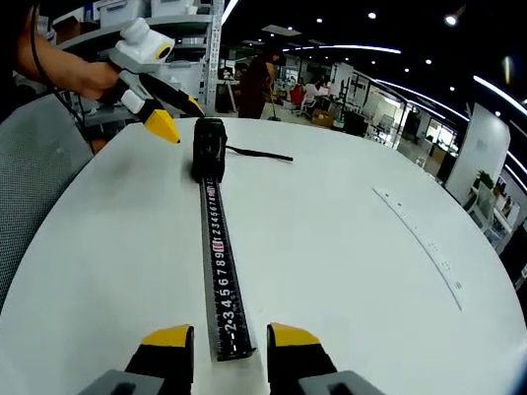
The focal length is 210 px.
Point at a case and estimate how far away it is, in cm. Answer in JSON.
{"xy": [209, 148], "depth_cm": 26.1}
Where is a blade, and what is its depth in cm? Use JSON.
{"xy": [222, 269], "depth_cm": 17.2}
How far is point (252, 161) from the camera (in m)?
0.364
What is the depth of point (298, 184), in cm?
31.4
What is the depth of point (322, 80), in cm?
440.0
